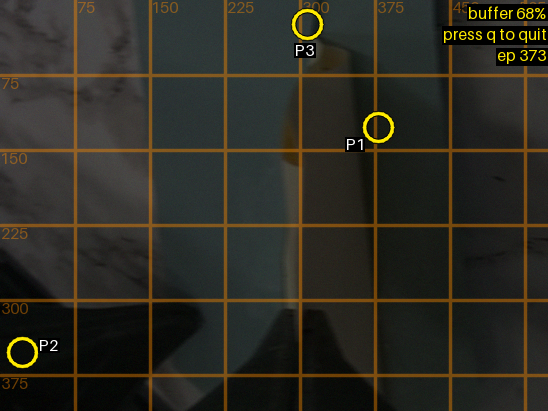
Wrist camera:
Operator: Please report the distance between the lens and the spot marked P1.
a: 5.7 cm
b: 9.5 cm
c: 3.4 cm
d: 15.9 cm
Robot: d
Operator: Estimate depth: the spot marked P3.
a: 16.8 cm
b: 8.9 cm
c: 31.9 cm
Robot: a
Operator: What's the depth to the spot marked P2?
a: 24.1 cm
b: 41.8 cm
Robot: a
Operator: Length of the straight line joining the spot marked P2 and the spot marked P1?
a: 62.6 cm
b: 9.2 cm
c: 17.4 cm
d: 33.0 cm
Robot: c
